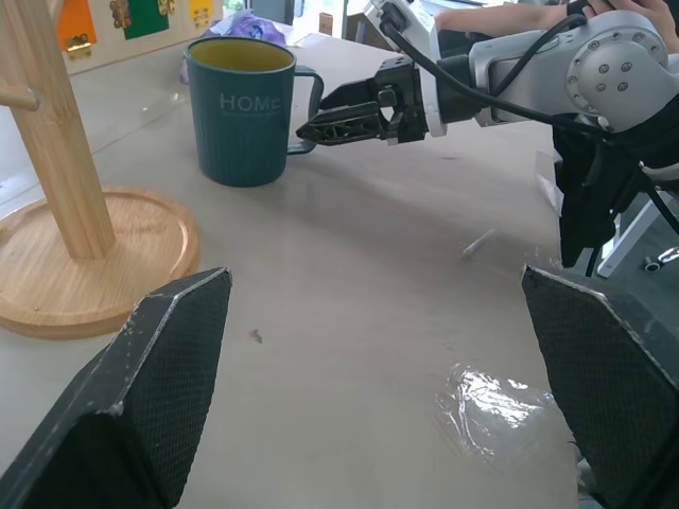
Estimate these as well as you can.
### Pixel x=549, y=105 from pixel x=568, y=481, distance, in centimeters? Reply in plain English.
The 3D distance between pixel x=549, y=105 and pixel x=568, y=481 comes to 21.9 centimeters.

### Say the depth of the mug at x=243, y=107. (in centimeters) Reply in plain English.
The distance from the camera to the mug at x=243, y=107 comes out to 27.3 centimeters.

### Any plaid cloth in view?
no

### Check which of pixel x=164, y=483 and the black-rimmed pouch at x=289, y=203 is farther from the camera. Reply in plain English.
I can't find the black-rimmed pouch in this picture.

